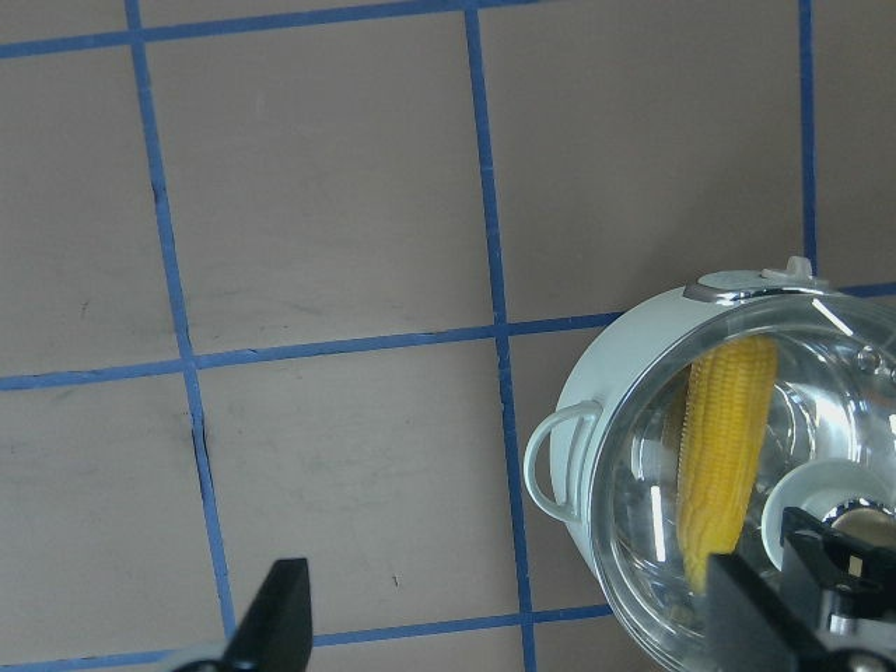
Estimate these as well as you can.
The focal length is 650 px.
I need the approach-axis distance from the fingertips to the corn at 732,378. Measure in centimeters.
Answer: Projected onto the approach axis, the distance from the fingertips to the corn at 732,378 comes to 25.1 centimetres.
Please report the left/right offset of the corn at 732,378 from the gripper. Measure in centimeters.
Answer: Taken left-right from the claw, the corn at 732,378 is located 16.5 centimetres to the right.
